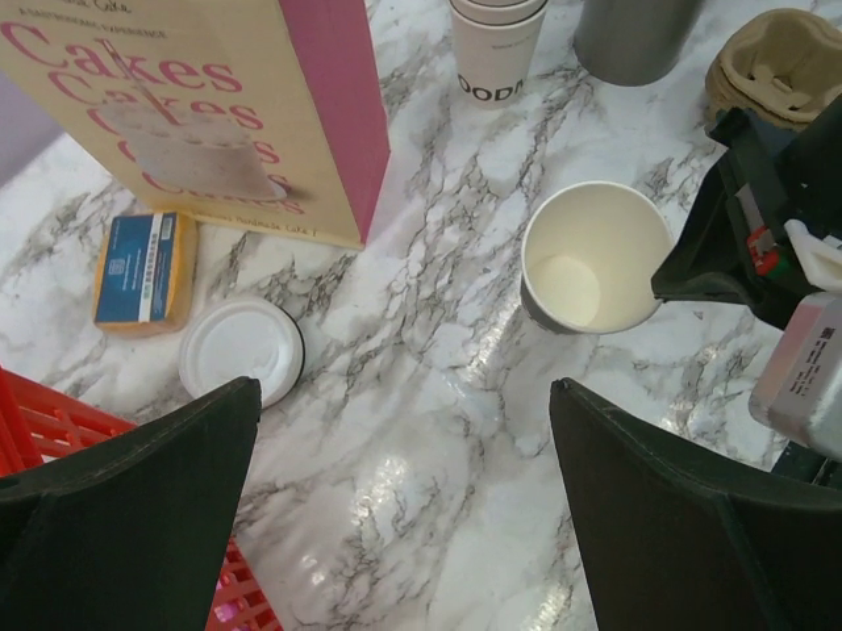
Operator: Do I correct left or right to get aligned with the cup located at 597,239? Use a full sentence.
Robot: Relative to the gripper, the cup located at 597,239 is on the right.
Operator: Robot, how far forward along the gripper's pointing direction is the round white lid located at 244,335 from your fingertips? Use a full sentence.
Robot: Measured along the approach axis, the fingertips are short of the round white lid located at 244,335 by 17.6 cm.
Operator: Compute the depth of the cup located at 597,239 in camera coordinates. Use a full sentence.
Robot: Seen from the camera, the cup located at 597,239 lies at a depth of 35.2 cm.
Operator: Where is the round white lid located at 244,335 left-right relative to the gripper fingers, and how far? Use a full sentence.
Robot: The left-right offset of the round white lid located at 244,335 with respect to the end effector is 13.9 cm to the left.
